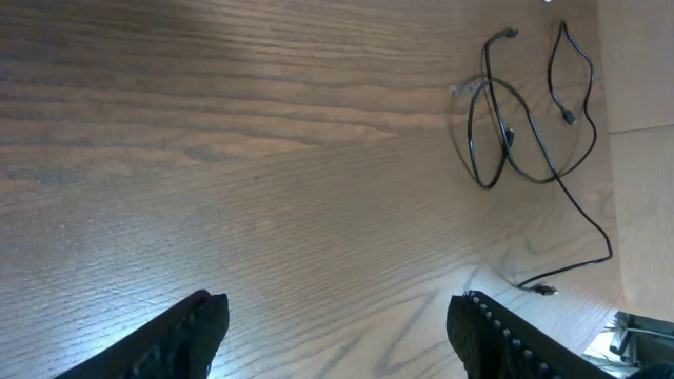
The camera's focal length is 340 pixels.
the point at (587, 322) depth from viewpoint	64.9 centimeters.
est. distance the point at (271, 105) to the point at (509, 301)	42.5 centimeters.
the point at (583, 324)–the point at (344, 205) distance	60.9 centimeters.
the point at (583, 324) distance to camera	63.9 centimeters.
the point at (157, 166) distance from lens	22.5 centimeters.
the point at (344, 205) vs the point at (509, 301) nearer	The point at (344, 205).
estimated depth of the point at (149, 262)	22.1 centimeters.
